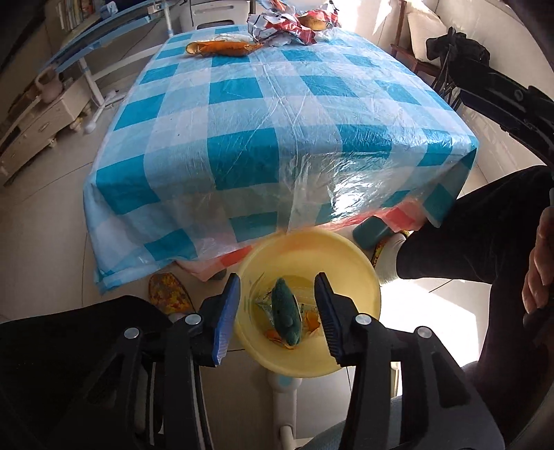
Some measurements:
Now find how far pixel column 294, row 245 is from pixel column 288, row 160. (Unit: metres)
Just about 0.206 metres.
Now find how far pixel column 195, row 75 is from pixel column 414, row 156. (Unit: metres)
Just about 0.280 metres.
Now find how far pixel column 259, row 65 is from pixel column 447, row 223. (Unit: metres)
Just about 0.379 metres.
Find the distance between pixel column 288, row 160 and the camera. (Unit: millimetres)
About 165 millimetres from the camera.
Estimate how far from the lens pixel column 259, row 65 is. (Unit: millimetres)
Close to 225 millimetres.
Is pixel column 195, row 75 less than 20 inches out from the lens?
Yes.
